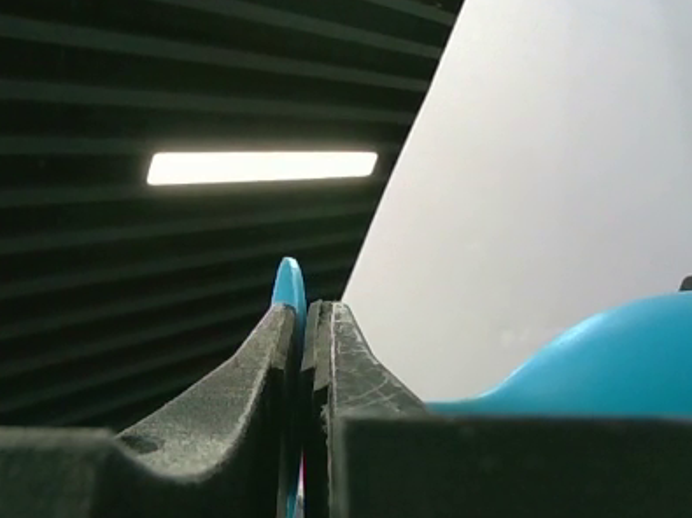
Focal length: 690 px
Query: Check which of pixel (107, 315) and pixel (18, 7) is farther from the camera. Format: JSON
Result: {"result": "pixel (107, 315)"}
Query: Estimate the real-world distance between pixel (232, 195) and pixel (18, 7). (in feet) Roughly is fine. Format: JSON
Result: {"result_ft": 3}
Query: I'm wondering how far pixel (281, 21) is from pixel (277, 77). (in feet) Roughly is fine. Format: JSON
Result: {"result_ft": 1}
